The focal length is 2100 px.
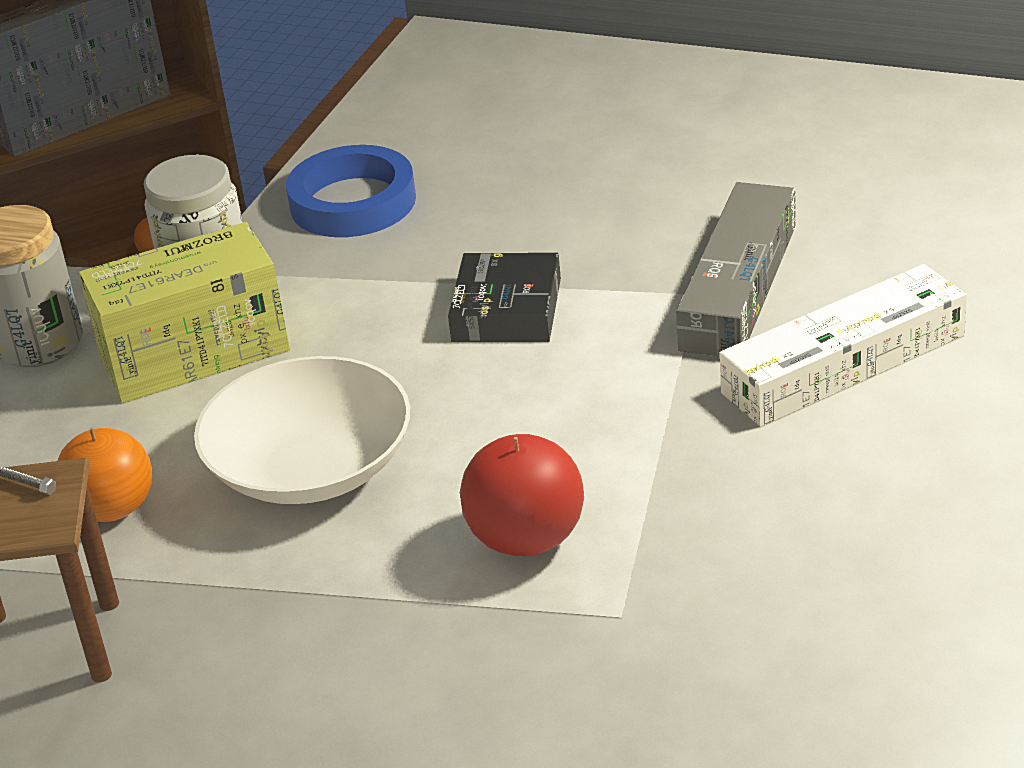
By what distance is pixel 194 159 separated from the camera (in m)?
1.609

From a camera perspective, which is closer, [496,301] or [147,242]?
[496,301]

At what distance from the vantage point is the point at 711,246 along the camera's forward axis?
157.4cm

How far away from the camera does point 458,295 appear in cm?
157.4

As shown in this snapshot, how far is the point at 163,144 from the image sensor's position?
338.7 cm

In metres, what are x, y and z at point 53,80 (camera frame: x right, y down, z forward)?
(-0.674, -0.446, 3.092)

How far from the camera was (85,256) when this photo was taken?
11.153ft

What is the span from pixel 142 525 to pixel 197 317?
176mm

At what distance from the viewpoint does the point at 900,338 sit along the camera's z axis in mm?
1487

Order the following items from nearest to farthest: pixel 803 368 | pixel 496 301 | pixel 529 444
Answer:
pixel 529 444 → pixel 803 368 → pixel 496 301

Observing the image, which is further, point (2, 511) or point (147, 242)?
point (147, 242)

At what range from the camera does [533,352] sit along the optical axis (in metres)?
1.551

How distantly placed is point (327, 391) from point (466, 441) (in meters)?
0.110

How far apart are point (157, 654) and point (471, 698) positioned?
0.683 feet

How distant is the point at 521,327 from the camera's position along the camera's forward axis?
5.096 feet

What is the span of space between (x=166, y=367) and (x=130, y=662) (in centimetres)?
28.6

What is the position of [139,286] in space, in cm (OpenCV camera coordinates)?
(-27.0, -7.1, 152.3)
